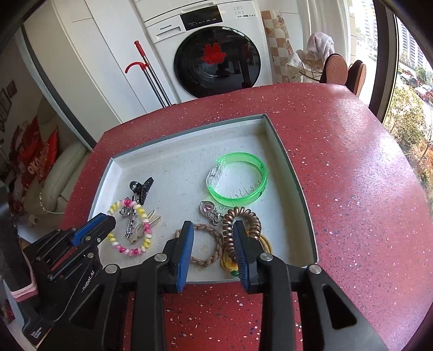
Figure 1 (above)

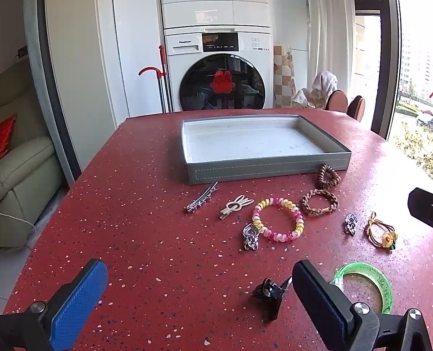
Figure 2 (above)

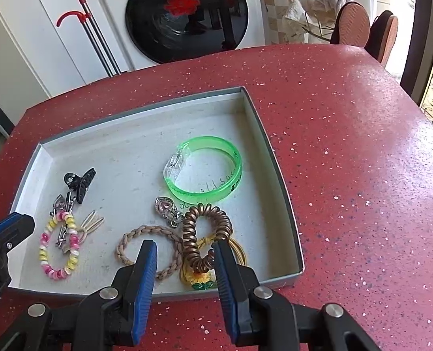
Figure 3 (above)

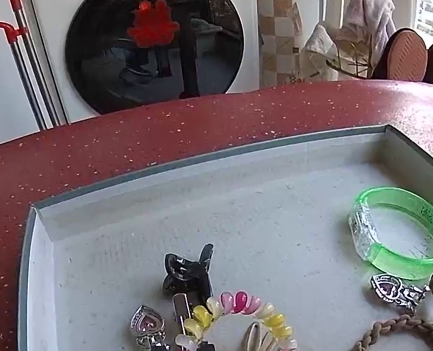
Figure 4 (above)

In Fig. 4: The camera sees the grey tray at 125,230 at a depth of 23 centimeters.
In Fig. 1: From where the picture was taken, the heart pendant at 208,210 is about 19 centimeters away.
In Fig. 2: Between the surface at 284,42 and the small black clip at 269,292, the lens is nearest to the small black clip at 269,292.
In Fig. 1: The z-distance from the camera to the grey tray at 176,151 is 27 centimeters.
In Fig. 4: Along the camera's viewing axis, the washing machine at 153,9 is 85 centimeters out.
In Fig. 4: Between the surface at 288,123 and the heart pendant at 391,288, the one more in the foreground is the heart pendant at 391,288.
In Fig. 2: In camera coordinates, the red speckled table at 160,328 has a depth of 15 centimeters.
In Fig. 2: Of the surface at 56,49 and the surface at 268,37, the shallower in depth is the surface at 56,49.
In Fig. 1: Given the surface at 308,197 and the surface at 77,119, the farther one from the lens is the surface at 77,119.
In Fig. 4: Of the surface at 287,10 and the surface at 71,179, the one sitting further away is the surface at 287,10.
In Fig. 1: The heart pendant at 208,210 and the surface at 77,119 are 99 centimeters apart.
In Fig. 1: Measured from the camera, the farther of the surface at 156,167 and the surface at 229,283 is the surface at 156,167.
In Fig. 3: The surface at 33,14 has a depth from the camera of 58 centimeters.
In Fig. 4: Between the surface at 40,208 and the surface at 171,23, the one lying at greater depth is the surface at 171,23.
